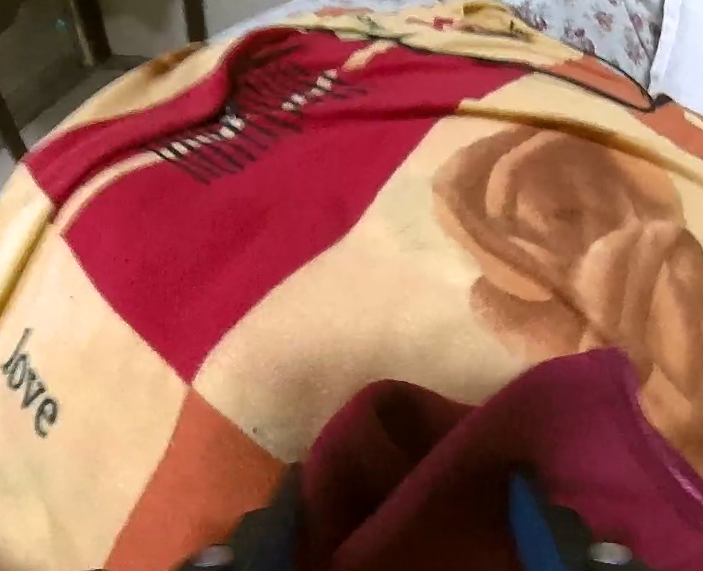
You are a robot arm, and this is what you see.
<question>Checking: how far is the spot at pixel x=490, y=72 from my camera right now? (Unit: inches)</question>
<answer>roughly 9.3 inches</answer>
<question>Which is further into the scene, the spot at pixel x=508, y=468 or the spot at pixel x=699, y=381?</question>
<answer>the spot at pixel x=699, y=381</answer>
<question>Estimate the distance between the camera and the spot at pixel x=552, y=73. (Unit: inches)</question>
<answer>roughly 9.3 inches</answer>
